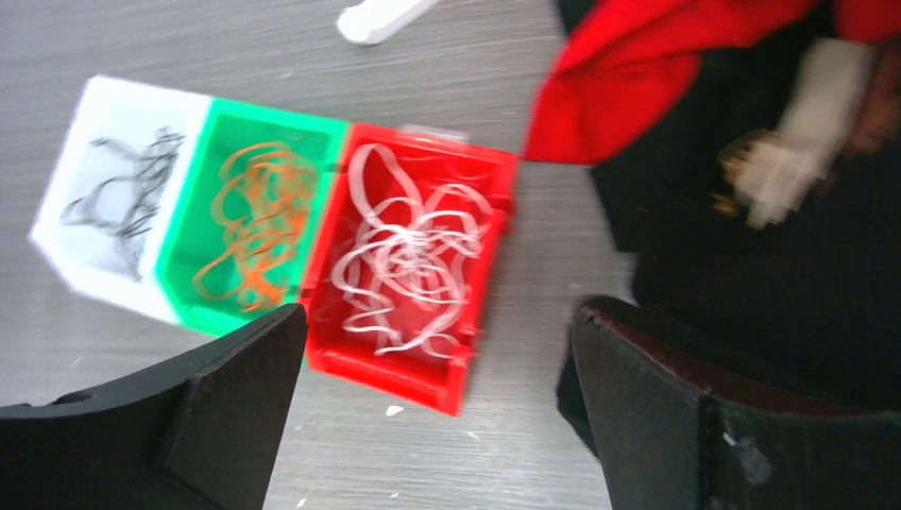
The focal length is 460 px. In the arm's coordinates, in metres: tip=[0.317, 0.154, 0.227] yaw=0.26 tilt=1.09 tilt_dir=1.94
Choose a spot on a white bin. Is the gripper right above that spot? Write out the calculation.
White bin: pixel (126, 108)
Spot straight below the gripper: (499, 340)
Gap right in the image ≈ -0.302 m
Gap up in the image ≈ 0.194 m
Image right, in the arm's axes = (cos(yaw), sin(yaw)) = (cos(0.26), sin(0.26)) = (0.966, 0.257)
Image up, in the arm's axes = (-sin(yaw), cos(yaw)) = (-0.257, 0.966)
Move = gap right × image right + gap up × image up = -0.302 × (0.966, 0.257) + 0.194 × (-0.257, 0.966) = (-0.342, 0.110) m
Target = tip + move = (0.317, 0.154) + (-0.342, 0.110) = (-0.025, 0.264) m
Length of the move = √((-0.342)² + 0.110²) = 0.359 m
Lined up (within 0.02 m)? 0.359 ≥ 0.02, so no
